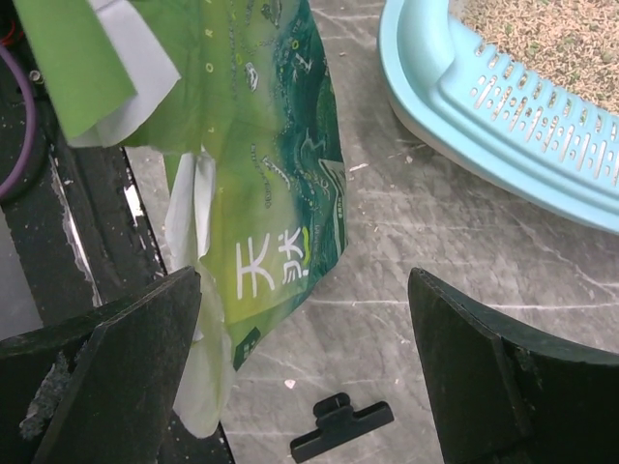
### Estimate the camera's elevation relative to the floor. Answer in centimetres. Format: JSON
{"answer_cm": 36.2}

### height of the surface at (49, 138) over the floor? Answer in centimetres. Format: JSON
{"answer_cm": 0.0}

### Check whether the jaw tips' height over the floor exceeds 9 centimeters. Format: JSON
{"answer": true}

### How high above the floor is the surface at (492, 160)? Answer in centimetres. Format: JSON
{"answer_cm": 9.3}

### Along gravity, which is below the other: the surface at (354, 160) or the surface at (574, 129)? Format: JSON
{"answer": "surface at (354, 160)"}

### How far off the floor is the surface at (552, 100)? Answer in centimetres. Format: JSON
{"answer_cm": 9.9}

